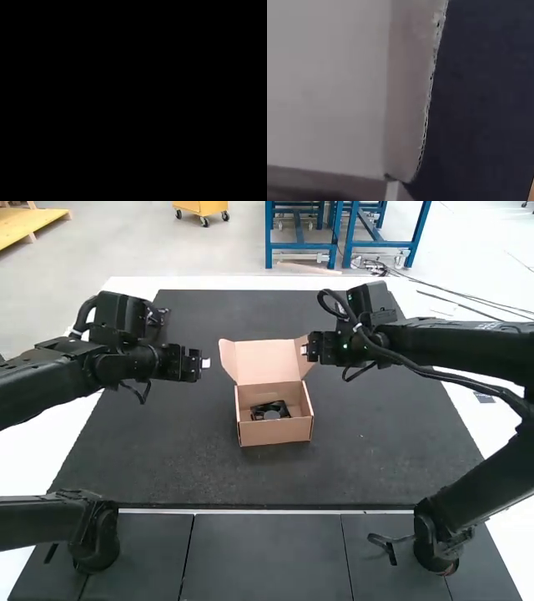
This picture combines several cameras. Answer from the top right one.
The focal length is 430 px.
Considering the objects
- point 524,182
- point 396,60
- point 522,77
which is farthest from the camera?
point 522,77

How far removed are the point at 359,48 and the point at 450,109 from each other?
131mm

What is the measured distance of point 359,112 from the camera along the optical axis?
22.0 centimetres

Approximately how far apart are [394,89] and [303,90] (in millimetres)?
52

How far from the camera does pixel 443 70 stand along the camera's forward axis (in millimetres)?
347

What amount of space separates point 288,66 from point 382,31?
0.056 meters

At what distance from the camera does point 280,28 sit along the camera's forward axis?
23.0 centimetres

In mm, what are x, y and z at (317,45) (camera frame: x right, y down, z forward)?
(-44, -30, 225)

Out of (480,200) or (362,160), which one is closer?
(362,160)

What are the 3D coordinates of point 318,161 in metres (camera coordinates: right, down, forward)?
(-0.044, 0.032, 0.224)

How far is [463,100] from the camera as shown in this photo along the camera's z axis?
33.2 centimetres

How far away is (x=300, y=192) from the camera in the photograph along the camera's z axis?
29.5 cm

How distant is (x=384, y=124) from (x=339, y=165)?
0.107ft

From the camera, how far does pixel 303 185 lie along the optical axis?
0.269m

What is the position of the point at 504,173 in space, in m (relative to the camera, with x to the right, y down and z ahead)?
(0.077, 0.052, 0.299)

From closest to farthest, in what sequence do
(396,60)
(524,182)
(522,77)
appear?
1. (396,60)
2. (524,182)
3. (522,77)

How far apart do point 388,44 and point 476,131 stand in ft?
0.431

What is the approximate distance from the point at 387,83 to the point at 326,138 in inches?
1.73

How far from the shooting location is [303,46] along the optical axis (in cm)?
22.7

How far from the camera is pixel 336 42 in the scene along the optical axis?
0.223 metres

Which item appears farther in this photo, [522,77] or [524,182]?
[522,77]

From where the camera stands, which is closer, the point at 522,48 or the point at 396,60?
the point at 396,60

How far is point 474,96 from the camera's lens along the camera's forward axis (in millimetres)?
331
